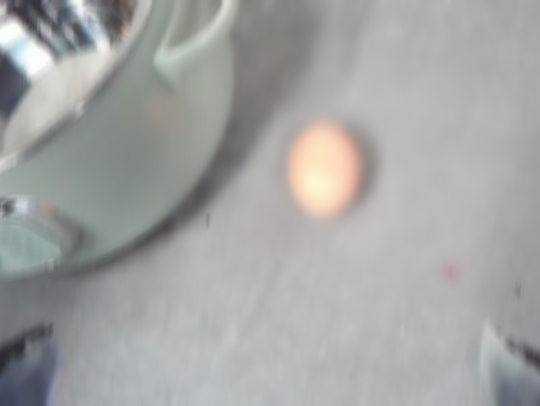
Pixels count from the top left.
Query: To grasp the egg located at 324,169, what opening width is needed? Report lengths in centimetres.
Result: about 4.2 cm
